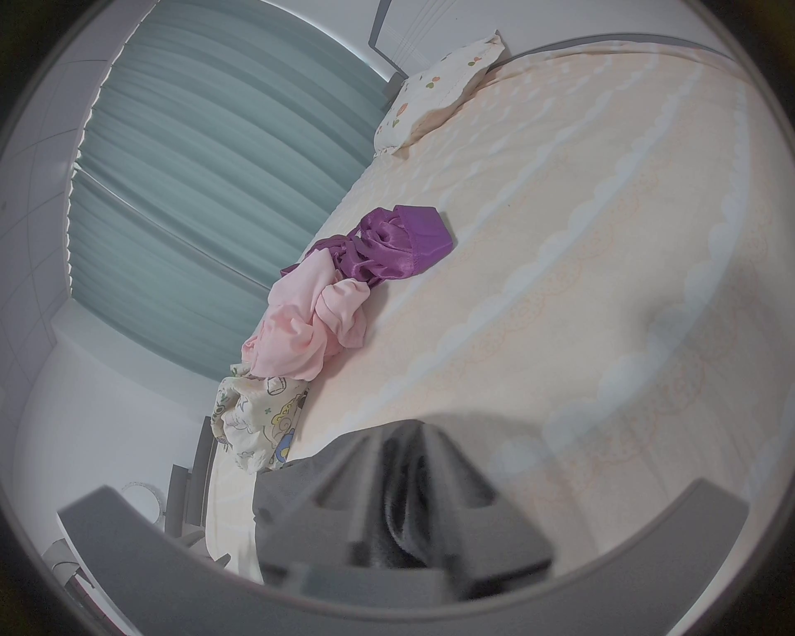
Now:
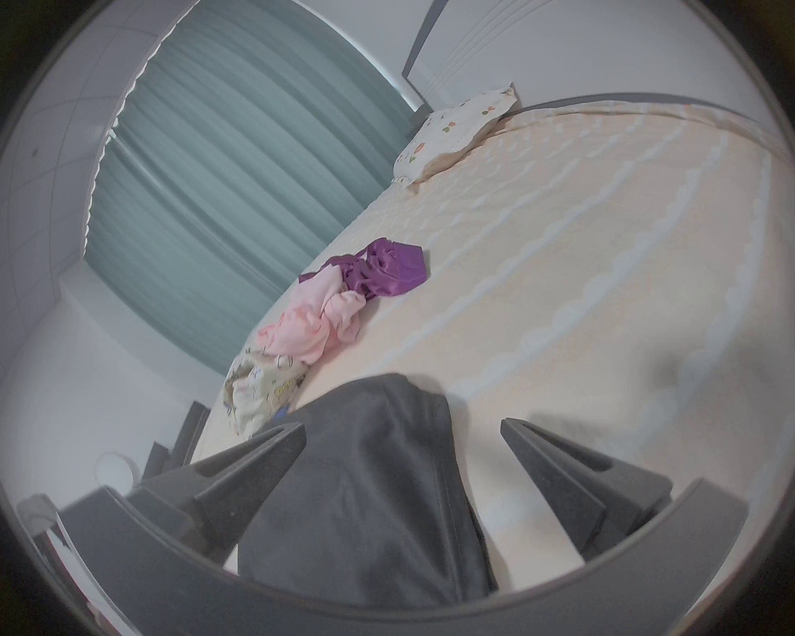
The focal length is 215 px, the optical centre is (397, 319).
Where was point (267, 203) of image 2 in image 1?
[245, 201]
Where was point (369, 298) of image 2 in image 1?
[373, 285]
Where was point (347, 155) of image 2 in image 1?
[322, 137]
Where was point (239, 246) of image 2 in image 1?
[223, 251]
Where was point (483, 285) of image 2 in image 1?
[553, 246]
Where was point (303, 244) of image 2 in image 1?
[291, 240]
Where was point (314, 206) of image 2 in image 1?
[294, 196]
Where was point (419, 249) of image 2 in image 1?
[432, 210]
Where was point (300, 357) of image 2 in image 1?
[295, 377]
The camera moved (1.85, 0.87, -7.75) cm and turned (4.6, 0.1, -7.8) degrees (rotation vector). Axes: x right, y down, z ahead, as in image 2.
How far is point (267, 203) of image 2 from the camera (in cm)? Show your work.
Same point in image 1: (245, 201)
Lens distortion: too large to triangulate
Depth by eye: about 128.9 cm
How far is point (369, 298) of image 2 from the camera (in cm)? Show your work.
Same point in image 1: (373, 285)
Lens distortion: small
With the camera's turn undone = (373, 285) rotated by (-4.6, -0.1, 7.8) degrees = (376, 300)
Disparity in x = 376 - 369 = 7 px, too small to triangulate
Depth by eye: about 33.6 cm
